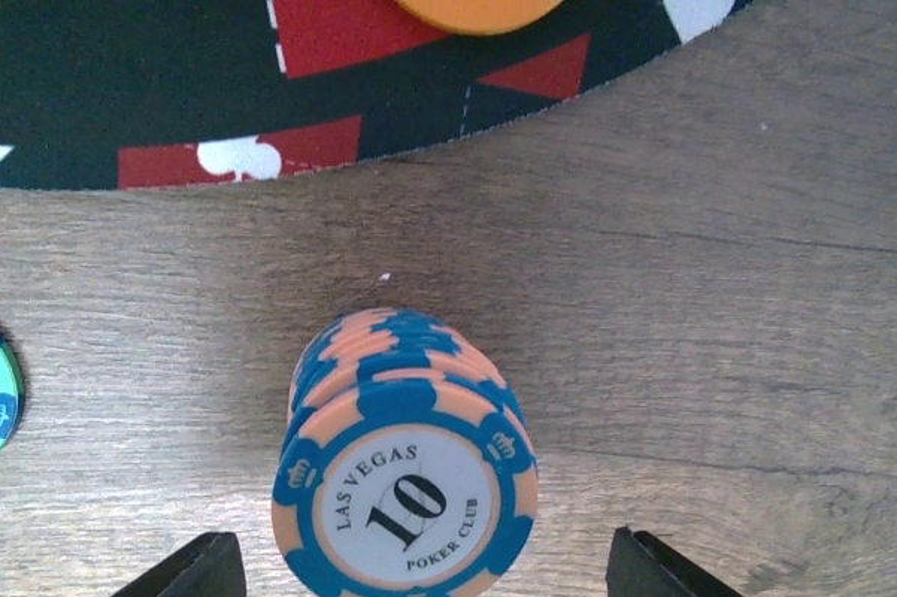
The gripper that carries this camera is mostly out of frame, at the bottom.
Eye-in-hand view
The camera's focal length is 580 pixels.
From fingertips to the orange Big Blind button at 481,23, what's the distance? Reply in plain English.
9.8 cm from the fingertips.
